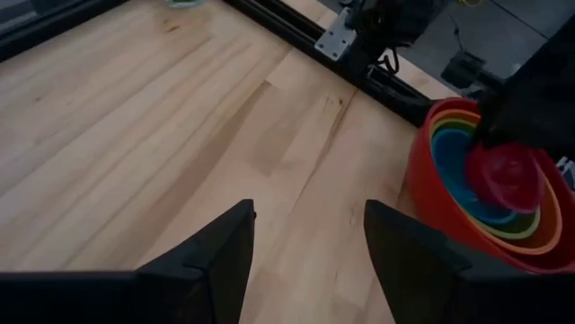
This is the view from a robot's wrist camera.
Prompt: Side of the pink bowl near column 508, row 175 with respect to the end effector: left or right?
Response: Right.

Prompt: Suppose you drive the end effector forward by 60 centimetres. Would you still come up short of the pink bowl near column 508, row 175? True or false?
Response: False.

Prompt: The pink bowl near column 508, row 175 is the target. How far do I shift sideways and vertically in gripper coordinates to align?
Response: Right by 28.4 centimetres, then down by 9.2 centimetres.

